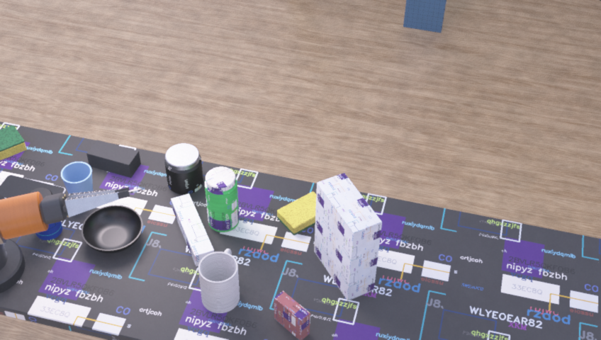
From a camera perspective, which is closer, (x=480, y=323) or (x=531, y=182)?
(x=480, y=323)

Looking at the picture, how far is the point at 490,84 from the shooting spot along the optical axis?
3567 mm

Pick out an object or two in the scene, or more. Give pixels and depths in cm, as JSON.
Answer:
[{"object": "jar", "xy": [222, 199], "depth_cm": 188.4}, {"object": "block", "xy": [113, 159], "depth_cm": 206.8}]

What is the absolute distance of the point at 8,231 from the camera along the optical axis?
1505mm

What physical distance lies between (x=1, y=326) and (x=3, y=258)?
3.142 feet

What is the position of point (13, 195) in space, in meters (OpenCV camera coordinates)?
(-0.674, 0.061, 2.029)

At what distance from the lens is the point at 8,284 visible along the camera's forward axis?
1.83m

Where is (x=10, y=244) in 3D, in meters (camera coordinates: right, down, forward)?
(-0.635, 0.164, 1.890)

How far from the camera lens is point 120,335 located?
1771 mm

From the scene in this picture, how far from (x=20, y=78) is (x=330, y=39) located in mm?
1316

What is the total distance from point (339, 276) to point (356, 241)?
0.522 ft

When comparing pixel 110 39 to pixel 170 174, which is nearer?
pixel 170 174

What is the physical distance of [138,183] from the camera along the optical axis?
2075 millimetres

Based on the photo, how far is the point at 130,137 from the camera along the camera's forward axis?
3.31m

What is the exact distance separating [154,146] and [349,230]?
1.73 metres

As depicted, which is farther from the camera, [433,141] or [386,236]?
[433,141]

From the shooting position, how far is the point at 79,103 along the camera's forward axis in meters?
3.45

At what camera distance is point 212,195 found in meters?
1.88
